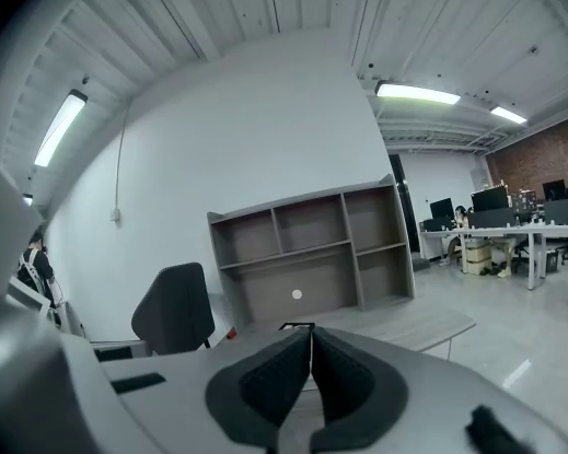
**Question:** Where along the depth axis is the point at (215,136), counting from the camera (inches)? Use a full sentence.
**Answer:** In this image, the depth of the point at (215,136) is roughly 37.9 in.

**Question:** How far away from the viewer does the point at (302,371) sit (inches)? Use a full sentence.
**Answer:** The range from the camera to the point at (302,371) is 3.3 in.

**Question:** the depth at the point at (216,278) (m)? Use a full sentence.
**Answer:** The point at (216,278) has a depth from the camera of 0.883 m.

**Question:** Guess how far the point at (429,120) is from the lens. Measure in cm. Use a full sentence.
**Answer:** Relative to the camera, the point at (429,120) sits at a depth of 217.6 cm.

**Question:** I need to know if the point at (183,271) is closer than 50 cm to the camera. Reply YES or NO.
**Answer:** NO.

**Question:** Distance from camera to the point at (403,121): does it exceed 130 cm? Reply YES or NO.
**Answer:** YES.

